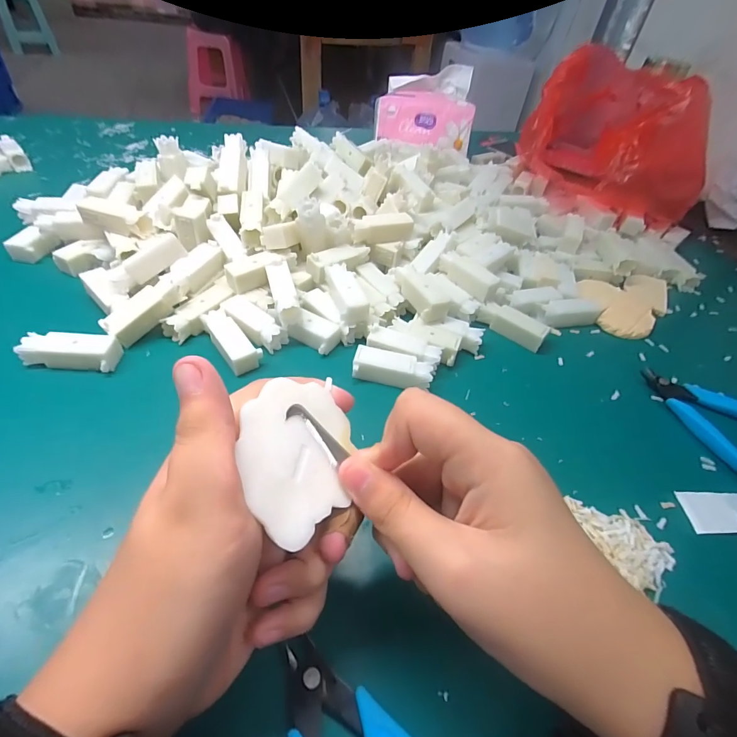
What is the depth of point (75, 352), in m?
0.284
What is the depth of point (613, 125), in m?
0.449
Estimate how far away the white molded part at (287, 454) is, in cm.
16.4
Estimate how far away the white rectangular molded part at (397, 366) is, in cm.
31.4
